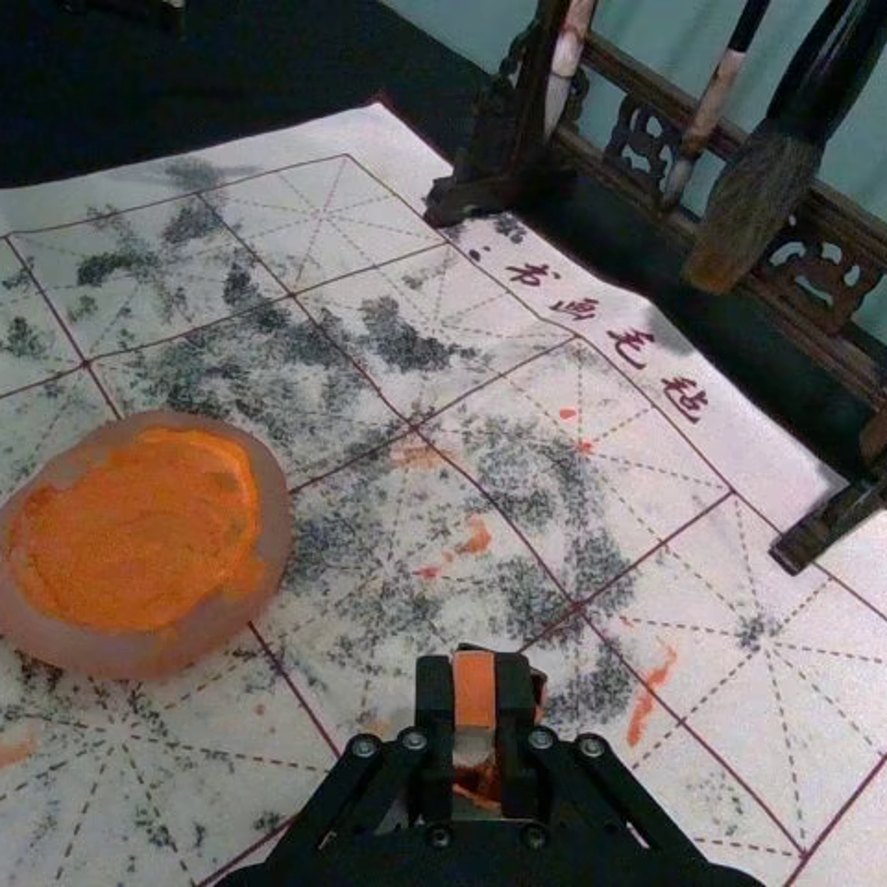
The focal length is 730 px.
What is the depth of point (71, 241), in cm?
35.4
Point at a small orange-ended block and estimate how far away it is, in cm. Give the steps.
Location: (477, 695)
Opposite edges: (473, 651), (473, 729)
Size in pixels = 729 - 651 = 78 px
Real size ≈ 1.6 cm
Depth = focal length · real size / size in pixels = 730 · 1.6 / 78 = 15.0 cm
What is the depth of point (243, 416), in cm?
30.0
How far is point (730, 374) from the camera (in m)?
0.35
